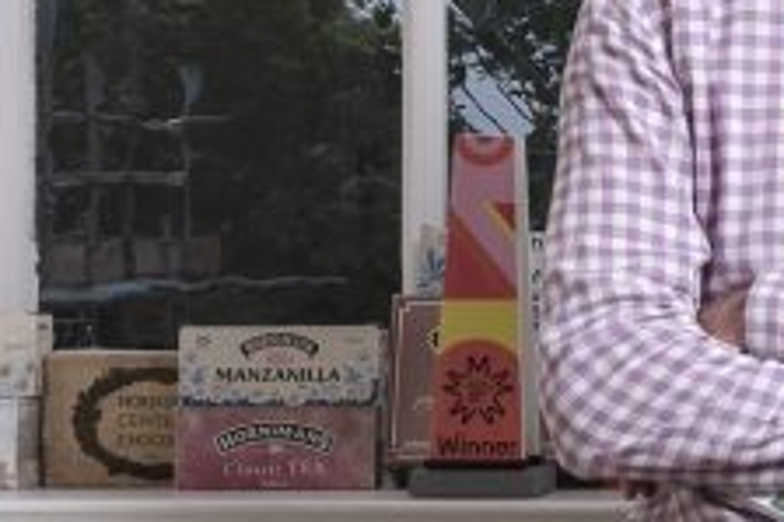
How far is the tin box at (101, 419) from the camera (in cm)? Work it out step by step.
Edge pixels: (40, 421), (176, 420)
Physical size ≈ 14.2 cm
Size in pixels = √((176 - 40)² + (421 - 420)²) = 136 px
Focal length ≈ 3410 px
Depth = focal length × physical size / size in pixels = 3410 × 14.2 / 136 = 356.0 cm
